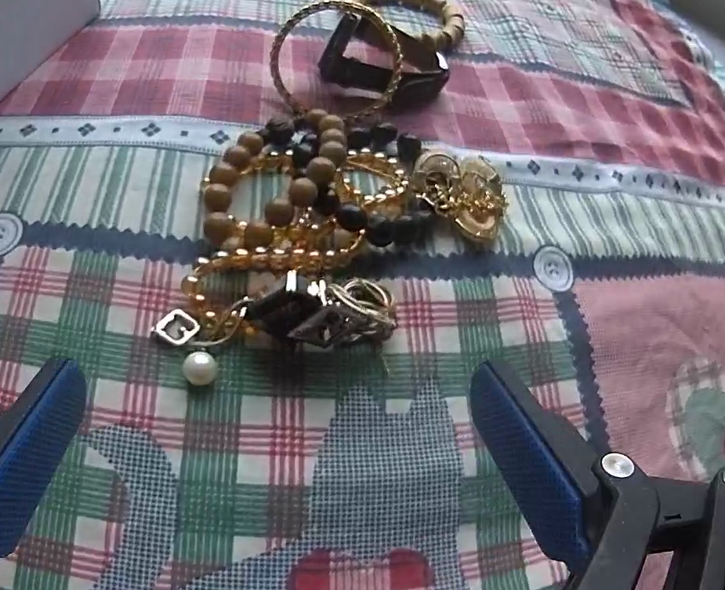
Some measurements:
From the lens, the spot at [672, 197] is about 0.270m away.
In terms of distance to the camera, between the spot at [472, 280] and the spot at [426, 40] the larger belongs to the spot at [426, 40].
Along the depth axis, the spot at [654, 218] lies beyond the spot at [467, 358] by 0.068m.
